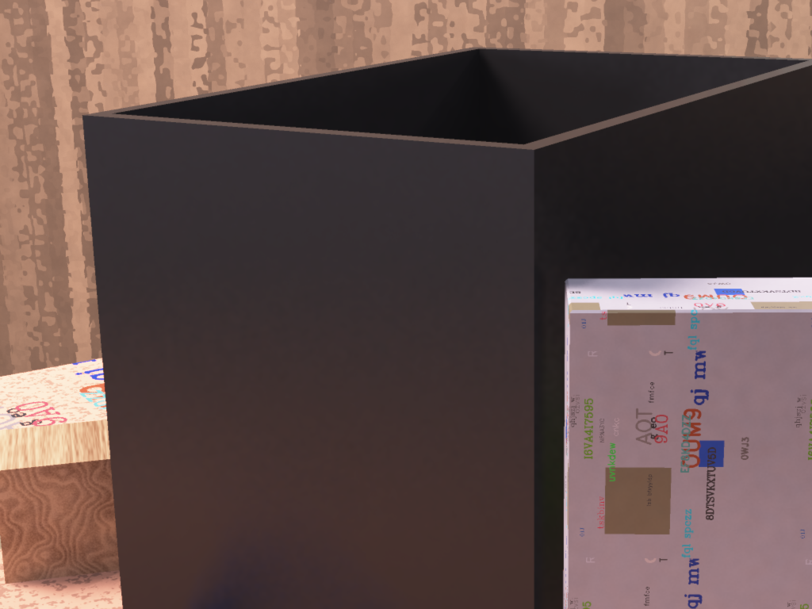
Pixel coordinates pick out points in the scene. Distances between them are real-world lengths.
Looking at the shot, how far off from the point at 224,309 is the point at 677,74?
304 millimetres

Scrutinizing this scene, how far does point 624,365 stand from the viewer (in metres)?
0.446

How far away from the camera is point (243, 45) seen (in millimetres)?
3141

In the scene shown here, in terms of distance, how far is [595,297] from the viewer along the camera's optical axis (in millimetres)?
457

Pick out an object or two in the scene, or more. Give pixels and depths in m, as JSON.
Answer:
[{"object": "block", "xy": [56, 502], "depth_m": 0.664}]

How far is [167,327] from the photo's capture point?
57.0 cm

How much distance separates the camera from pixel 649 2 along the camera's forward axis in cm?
295.4

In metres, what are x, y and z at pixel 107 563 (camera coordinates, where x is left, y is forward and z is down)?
(0.139, 0.677, 0.121)

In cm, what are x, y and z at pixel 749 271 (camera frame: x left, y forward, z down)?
(-15.2, 64.4, -1.5)

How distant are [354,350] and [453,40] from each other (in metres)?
2.596

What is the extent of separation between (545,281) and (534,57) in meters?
0.328

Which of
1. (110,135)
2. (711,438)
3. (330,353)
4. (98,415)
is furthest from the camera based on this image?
(98,415)

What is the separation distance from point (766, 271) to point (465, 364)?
22.4 centimetres

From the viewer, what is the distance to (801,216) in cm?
69.5

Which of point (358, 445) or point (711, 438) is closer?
point (711, 438)

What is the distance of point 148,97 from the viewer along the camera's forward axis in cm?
321.3

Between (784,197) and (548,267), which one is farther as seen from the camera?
(784,197)

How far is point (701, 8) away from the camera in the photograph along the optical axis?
2.938 metres
